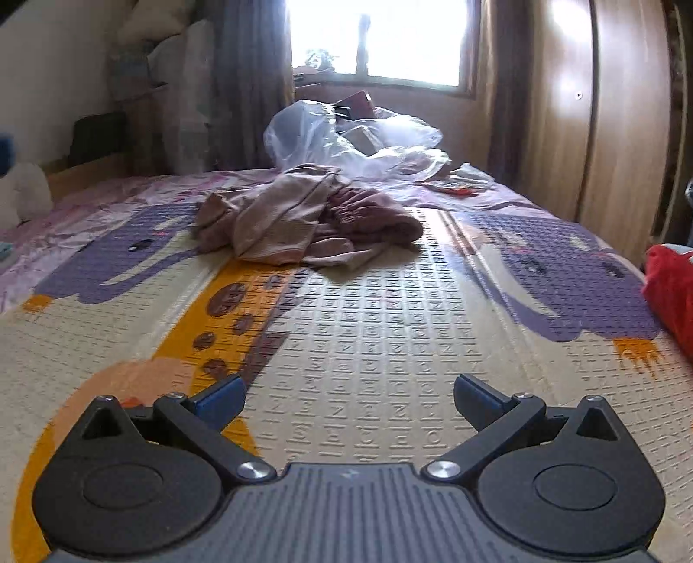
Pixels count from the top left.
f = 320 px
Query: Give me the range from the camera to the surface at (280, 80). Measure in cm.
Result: 140.0 centimeters
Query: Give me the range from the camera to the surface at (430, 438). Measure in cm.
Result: 22.1 centimeters
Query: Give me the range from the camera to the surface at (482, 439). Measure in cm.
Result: 6.4 centimeters
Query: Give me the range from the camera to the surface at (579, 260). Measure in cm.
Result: 48.3 centimeters
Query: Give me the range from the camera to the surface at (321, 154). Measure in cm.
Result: 109.5 centimeters
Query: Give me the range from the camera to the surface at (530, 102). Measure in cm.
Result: 135.9 centimeters
